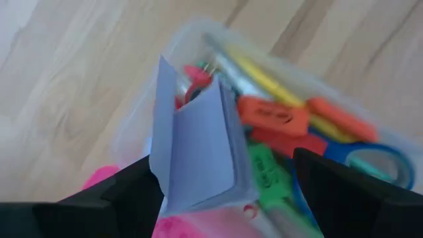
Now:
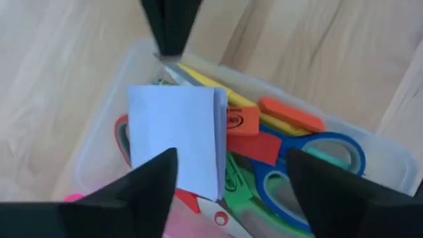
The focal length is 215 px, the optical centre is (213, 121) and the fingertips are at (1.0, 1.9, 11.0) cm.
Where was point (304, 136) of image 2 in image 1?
[351, 144]
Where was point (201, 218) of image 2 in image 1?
[230, 208]
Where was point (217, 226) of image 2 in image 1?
[245, 218]
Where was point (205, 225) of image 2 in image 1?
[233, 216]
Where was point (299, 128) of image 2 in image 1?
[348, 135]
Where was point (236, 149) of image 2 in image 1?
[279, 146]
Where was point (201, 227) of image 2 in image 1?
[229, 217]
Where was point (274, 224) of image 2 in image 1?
[302, 225]
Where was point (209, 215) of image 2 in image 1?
[238, 206]
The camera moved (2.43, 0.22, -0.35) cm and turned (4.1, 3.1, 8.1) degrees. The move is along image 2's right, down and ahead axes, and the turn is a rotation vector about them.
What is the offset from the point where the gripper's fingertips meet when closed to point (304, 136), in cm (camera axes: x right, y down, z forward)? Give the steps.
Match in image 1: (351, 144)
Lens distortion: small
Without the rotation = (351, 144) rotated by (-4.1, -3.1, -8.1) degrees = (339, 140)
Shift in x = 339 - 304 = 35 px
Pixels from centre = 339 - 213 = 126 px
Depth = (focal length * move right - pixels from centre * move ahead) / shift = (215 * 2.43 - 126 * (-0.35)) / 35 = (522.45 - (-44.1)) / 35 = 566.55 / 35 = 16.2 cm
Right of the camera = (x - centre x) * depth / focal length = (304 - 213) * 16.2 / 215 = 6.9 cm
Down from the camera = (y - centre y) * depth / focal length = (136 - 121) * 16.2 / 215 = 1.1 cm
Offset = (right, down, depth) - fingertips = (6.9, 1.1, 16.2) - (1.0, 1.9, 11.0) = (5.9, -0.8, 5.2) cm
Between the fingers? no
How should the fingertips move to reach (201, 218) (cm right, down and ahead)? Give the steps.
Match in image 1: (230, 208)
Lens distortion: small
Without the rotation = (230, 208) rotated by (-4.1, -3.1, -8.1) degrees = (232, 223)
Shift in x = 232 - 201 = 31 px
Pixels from centre = 232 - 213 = 19 px
Depth = (focal length * move right - pixels from centre * move ahead) / shift = (215 * 2.43 - 19 * (-0.35)) / 31 = (522.45 - (-6.65)) / 31 = 529.1 / 31 = 17.1 cm
Right of the camera = (x - centre x) * depth / focal length = (201 - 213) * 17.1 / 215 = -1.0 cm
Down from the camera = (y - centre y) * depth / focal length = (218 - 121) * 17.1 / 215 = 7.7 cm
Offset = (right, down, depth) - fingertips = (-1.0, 7.7, 17.1) - (1.0, 1.9, 11.0) = (-2.0, 5.8, 6.1) cm
Between the fingers? no
